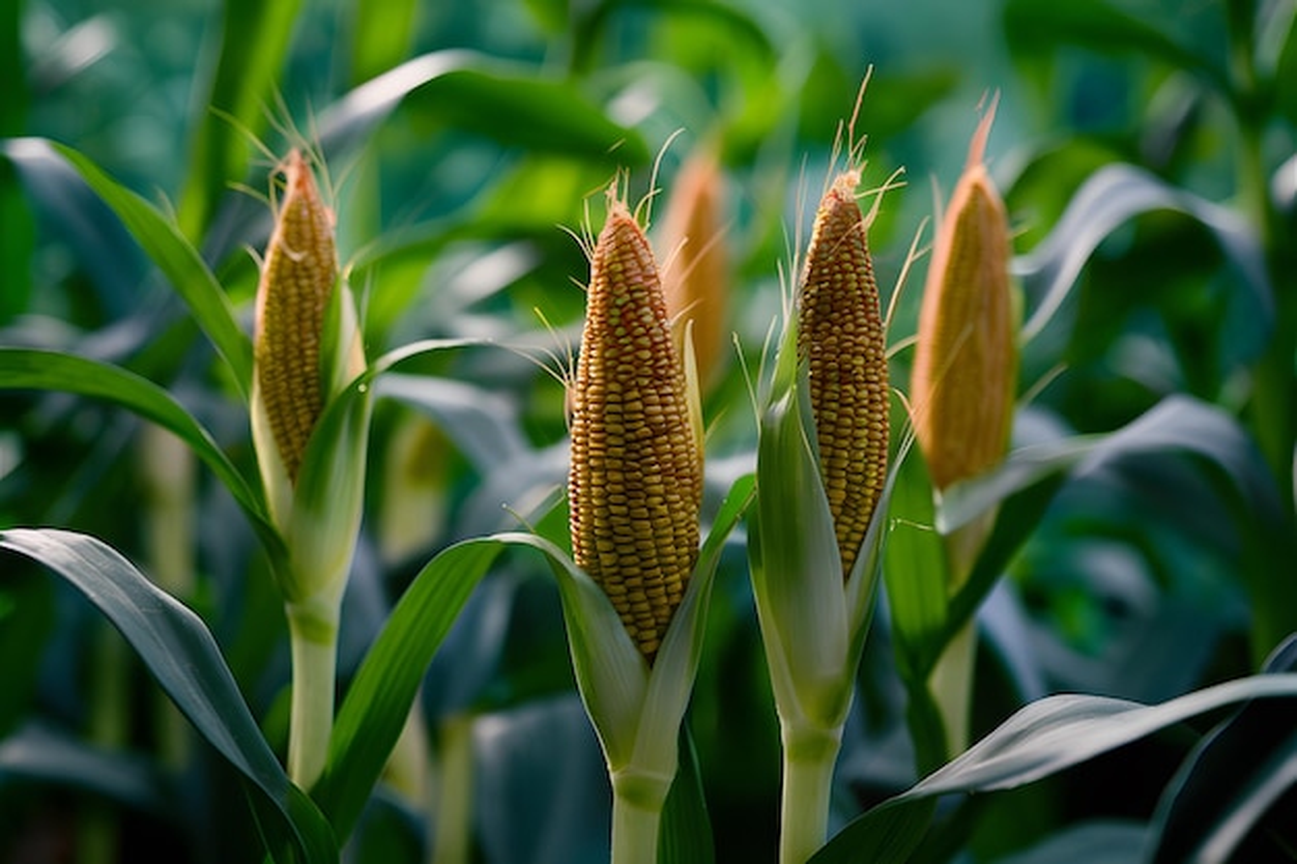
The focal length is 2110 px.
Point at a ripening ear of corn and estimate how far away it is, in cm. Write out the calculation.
Position in the image: (966, 392)
Opposite edges: (954, 753), (991, 112)
Size in pixels = sqrt((991 - 954)**2 + (753 - 112)**2) = 642 px
Actual size ~ 29.1 cm
Distance = focal length * actual size / size in pixels = 2110 * 29.1 / 642 = 95.6 cm
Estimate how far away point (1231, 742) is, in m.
0.747
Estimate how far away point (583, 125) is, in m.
1.301
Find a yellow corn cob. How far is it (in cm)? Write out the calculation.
Position in the image: (635, 442)
Opposite edges: (618, 202), (651, 661)
Size in pixels = sqrt((651 - 618)**2 + (661 - 202)**2) = 460 px
Actual size ~ 16.9 cm
Distance = focal length * actual size / size in pixels = 2110 * 16.9 / 460 = 77.5 cm
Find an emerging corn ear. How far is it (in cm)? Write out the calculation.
Position in the image: (311, 444)
Opposite edges: (293, 152), (311, 780)
Size in pixels = sqrt((311 - 293)**2 + (780 - 152)**2) = 628 px
Actual size ~ 26.1 cm
Distance = focal length * actual size / size in pixels = 2110 * 26.1 / 628 = 87.7 cm
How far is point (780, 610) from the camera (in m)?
0.787
